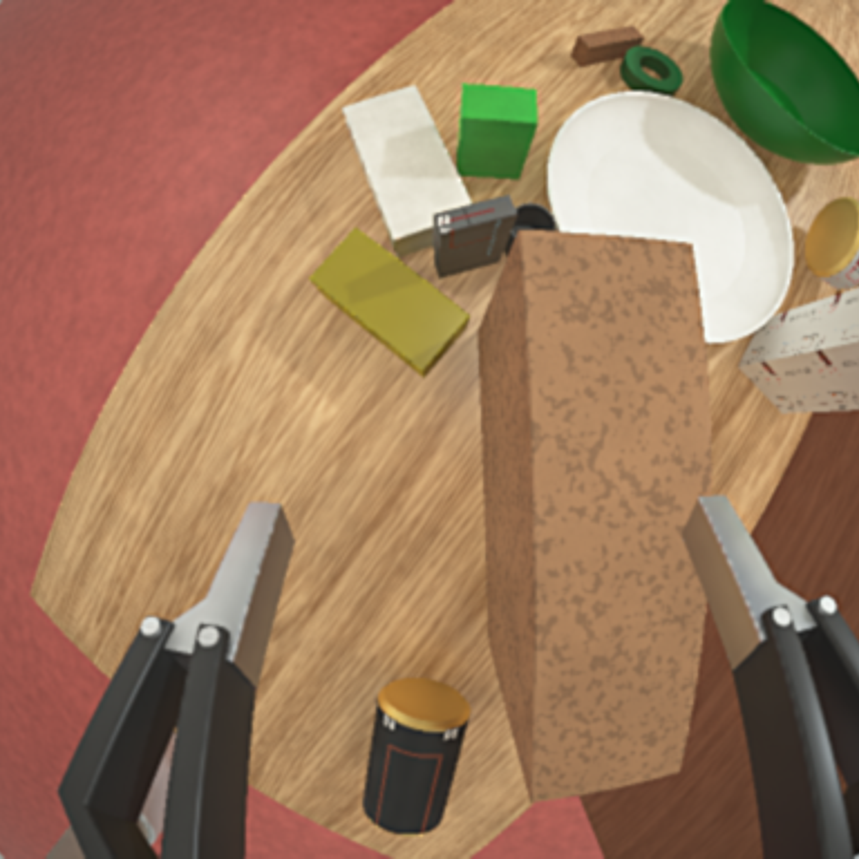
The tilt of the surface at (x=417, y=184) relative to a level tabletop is 0°.
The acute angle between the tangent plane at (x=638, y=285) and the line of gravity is 90°.
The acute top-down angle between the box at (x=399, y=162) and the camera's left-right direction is 69°.
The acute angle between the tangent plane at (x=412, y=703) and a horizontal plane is 90°.
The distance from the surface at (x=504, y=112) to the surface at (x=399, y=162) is 8 centimeters.
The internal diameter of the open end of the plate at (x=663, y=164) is 22 centimeters.
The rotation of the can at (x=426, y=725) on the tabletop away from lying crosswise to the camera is 79°.
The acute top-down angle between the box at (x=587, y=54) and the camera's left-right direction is 30°.
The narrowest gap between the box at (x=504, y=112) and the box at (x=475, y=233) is 6 centimeters.
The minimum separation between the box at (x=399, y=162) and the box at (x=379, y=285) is 1 centimeter.
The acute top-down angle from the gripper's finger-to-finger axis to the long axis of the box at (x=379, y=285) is 40°.
